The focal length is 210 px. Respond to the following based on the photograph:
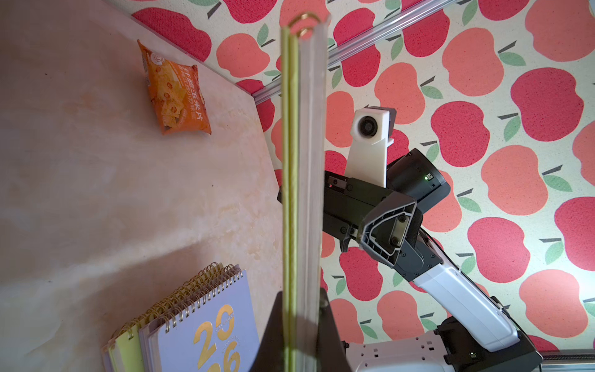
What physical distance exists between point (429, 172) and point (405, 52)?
60.8 centimetres

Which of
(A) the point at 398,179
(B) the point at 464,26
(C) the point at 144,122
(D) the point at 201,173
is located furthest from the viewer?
(B) the point at 464,26

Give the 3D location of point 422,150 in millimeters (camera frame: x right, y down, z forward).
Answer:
(413, -94, 663)

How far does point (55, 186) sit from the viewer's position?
0.701 ft

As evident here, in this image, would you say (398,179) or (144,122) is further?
(144,122)

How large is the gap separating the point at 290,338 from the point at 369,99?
0.759 metres

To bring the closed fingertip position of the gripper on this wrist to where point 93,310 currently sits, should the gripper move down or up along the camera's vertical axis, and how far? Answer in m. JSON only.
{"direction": "down", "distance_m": 0.073}

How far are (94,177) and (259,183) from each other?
0.395m

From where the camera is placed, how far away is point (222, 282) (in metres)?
0.287

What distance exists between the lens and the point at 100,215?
0.242 meters

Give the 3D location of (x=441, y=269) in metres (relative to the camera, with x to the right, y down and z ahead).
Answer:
(0.187, 0.104, 0.262)

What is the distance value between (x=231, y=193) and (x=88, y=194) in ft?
0.861

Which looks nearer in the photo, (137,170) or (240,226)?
(137,170)

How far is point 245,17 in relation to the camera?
0.488m

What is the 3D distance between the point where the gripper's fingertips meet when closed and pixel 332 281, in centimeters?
76.5

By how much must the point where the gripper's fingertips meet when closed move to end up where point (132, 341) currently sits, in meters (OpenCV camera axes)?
(-0.149, 0.088, 0.097)

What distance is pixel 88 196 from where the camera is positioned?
9.35 inches

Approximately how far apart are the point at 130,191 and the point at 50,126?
0.323 feet

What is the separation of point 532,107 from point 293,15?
690 mm

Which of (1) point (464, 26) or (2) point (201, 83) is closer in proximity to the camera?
(2) point (201, 83)

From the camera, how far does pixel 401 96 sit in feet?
2.219

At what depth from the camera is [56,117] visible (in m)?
0.231

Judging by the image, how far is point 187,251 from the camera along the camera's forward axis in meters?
0.332

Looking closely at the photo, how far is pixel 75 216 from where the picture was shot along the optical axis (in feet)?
0.726

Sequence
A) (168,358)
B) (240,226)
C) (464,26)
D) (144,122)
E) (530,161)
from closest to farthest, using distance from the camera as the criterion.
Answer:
(168,358)
(144,122)
(240,226)
(530,161)
(464,26)

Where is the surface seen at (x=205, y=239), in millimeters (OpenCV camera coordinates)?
(-159, 96, 373)

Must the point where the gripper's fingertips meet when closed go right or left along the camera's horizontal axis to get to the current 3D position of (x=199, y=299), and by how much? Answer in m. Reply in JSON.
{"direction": "left", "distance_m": 0.112}
